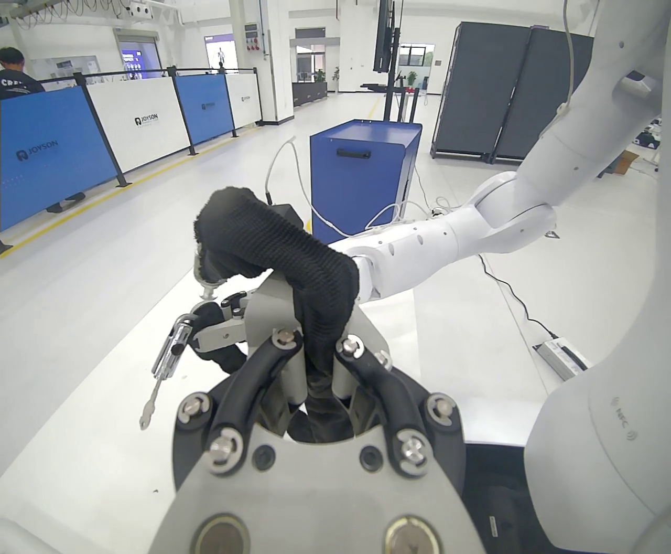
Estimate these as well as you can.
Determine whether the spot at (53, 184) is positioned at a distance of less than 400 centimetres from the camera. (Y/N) Y
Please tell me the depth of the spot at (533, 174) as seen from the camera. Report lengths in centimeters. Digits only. 31.5
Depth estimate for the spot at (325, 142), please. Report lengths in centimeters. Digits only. 104.0
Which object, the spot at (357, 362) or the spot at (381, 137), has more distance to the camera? spot at (381, 137)
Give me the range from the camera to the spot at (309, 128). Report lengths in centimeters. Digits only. 488.3
